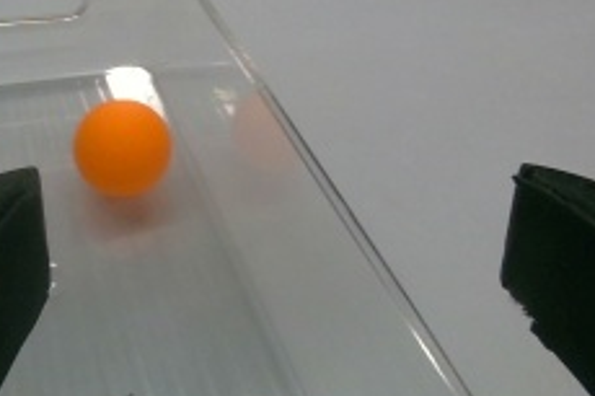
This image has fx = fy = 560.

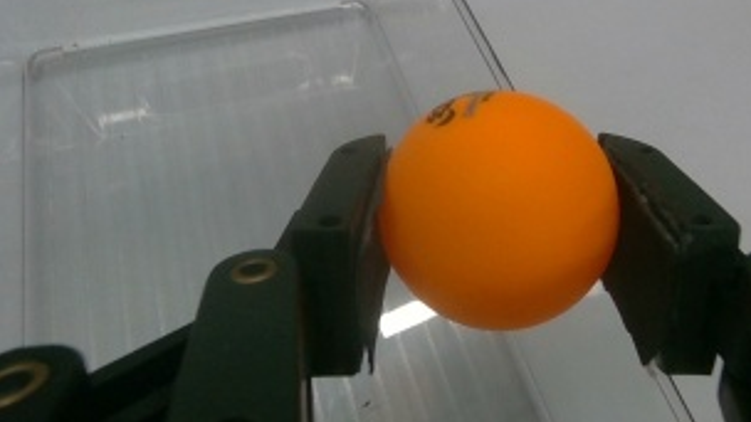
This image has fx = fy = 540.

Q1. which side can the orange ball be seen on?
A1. right

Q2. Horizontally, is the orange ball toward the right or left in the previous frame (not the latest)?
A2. left

